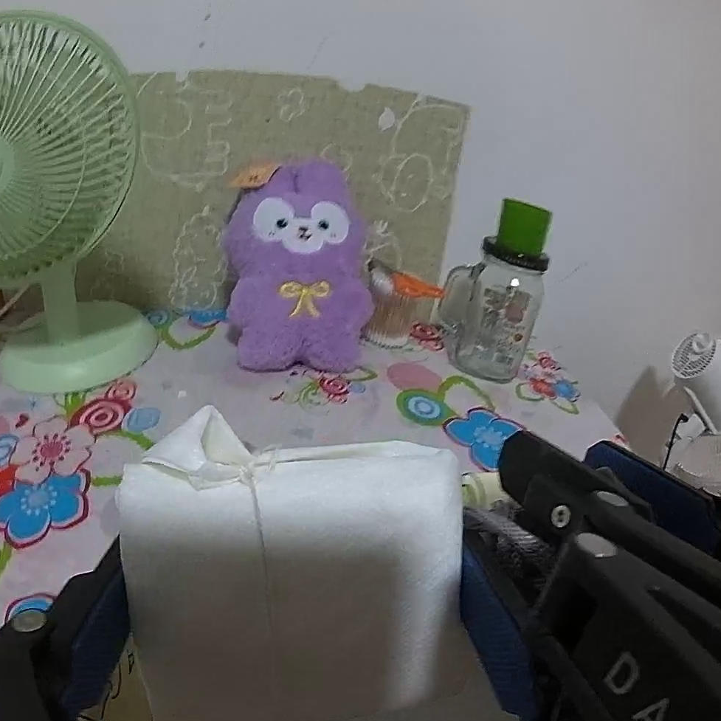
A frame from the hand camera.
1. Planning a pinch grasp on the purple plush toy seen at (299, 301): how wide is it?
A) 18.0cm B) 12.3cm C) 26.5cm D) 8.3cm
B)
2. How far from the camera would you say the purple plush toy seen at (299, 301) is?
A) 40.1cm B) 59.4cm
A)
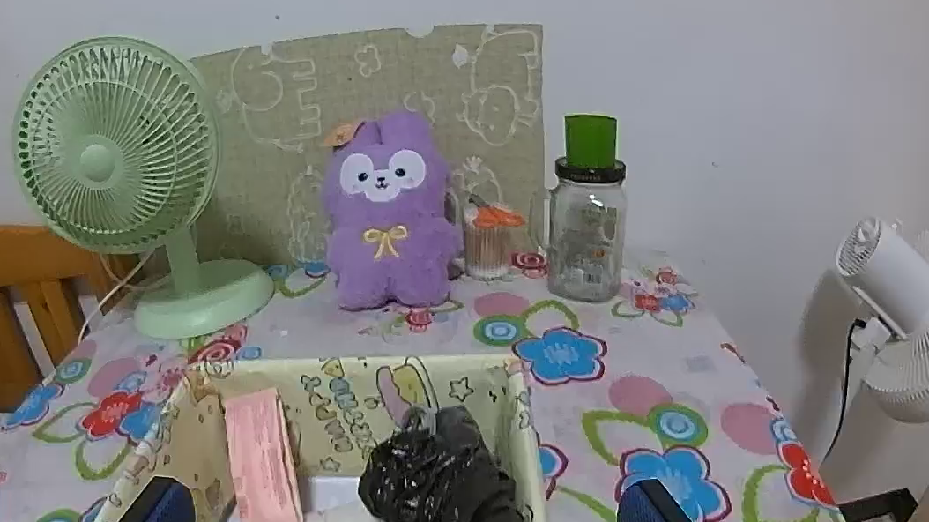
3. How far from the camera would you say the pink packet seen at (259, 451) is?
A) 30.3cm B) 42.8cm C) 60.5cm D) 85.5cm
A)
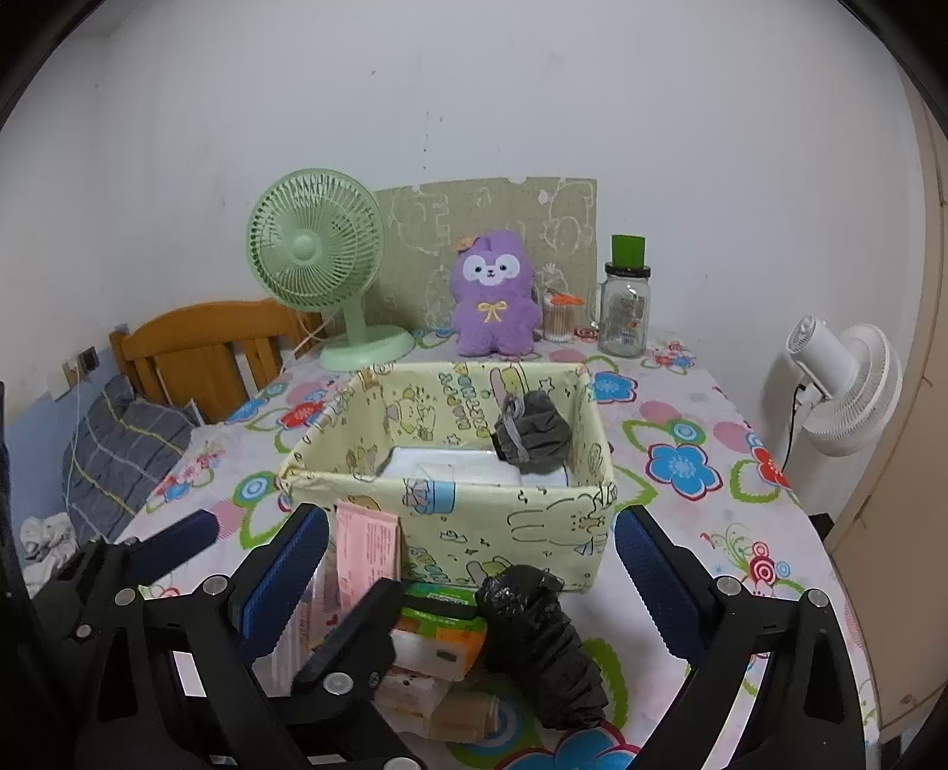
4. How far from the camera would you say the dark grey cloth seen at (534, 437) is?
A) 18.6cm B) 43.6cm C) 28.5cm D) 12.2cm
C)
